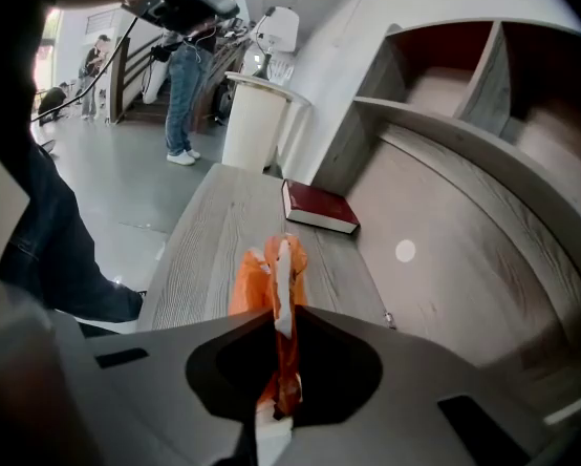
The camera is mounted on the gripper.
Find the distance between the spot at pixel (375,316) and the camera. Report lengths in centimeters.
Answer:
30 centimeters
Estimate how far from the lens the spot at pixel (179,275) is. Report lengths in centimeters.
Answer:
22 centimeters
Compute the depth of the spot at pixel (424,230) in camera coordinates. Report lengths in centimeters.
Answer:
27 centimeters
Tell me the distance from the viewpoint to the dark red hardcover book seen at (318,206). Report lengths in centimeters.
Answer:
43 centimeters
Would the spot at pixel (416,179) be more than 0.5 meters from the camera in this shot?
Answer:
No
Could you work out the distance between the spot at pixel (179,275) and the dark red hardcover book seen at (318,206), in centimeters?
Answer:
36 centimeters
